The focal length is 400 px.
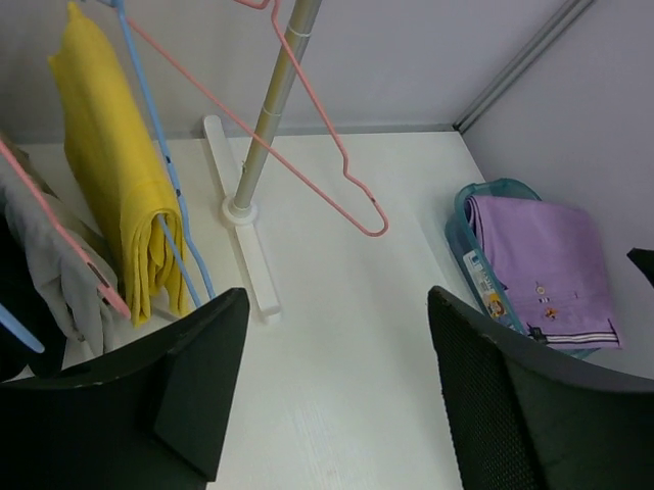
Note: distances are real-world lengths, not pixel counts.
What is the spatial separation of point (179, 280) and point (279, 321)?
21.4 cm

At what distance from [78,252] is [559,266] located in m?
0.793

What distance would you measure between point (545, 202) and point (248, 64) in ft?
2.024

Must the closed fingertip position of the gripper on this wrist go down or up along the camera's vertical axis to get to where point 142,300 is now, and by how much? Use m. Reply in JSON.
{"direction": "down", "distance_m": 0.040}

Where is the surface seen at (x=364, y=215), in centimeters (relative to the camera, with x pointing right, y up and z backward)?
(6.0, 5.6, -74.8)

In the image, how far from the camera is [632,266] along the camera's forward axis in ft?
2.450

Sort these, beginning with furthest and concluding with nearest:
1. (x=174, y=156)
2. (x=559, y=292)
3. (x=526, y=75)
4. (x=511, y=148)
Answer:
(x=511, y=148) → (x=526, y=75) → (x=559, y=292) → (x=174, y=156)

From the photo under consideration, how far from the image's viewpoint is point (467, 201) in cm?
76.1

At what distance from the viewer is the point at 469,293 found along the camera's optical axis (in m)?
0.762

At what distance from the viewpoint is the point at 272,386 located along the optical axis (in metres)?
0.553

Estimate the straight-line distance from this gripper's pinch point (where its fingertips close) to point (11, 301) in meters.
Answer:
0.327

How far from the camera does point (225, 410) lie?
123 millimetres

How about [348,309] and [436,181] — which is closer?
[348,309]

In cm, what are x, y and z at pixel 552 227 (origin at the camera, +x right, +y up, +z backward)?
(43.1, 3.6, -77.6)

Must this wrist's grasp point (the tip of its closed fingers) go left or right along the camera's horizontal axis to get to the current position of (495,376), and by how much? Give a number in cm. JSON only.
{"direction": "right", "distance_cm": 3.4}

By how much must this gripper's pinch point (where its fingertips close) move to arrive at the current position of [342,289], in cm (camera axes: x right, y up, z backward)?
(1.7, -5.3, -51.3)

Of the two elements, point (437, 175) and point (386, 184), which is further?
point (437, 175)

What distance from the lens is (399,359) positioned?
645mm

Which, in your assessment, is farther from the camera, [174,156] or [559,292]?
[559,292]

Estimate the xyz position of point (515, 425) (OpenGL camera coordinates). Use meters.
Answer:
(0.035, -0.034, -0.075)

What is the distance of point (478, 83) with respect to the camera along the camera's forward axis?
0.891m

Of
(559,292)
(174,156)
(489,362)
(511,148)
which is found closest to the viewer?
(489,362)

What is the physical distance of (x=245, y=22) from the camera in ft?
1.788

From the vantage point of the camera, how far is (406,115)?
2.970 feet

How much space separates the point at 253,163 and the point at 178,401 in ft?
1.455

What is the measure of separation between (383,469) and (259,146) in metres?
0.472

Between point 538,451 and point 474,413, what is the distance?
3.2 centimetres
